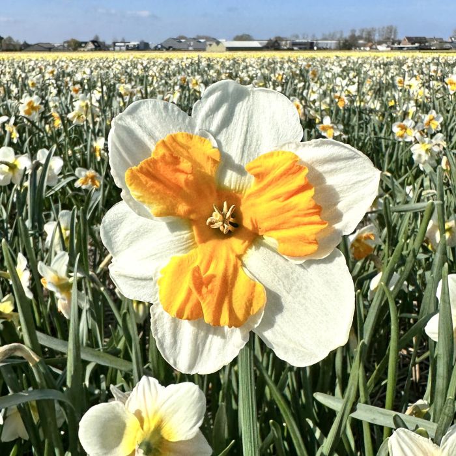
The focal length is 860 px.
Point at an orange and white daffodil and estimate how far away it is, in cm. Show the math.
Position in the image: (234, 226)
Opposite edges: (169, 103), (301, 364)
Apparent size = √((301 - 169)² + (364 - 103)²) = 292 px
Real size ≈ 9.5 cm
Depth = focal length · real size / apparent size = 860 · 9.5 / 292 = 28.0 cm
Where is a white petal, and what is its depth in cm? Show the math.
Position in the image: (302, 303)
Opposite edges: (260, 241), (326, 356)
Apparent size = √((326 - 260)² + (356 - 241)²) = 133 px
Real size ≈ 4.3 cm
Depth = focal length · real size / apparent size = 860 · 4.3 / 133 = 27.8 cm
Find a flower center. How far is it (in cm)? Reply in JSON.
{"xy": [223, 219], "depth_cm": 27.8}
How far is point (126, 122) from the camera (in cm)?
28.3
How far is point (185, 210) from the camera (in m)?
0.281
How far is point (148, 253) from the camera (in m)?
0.291
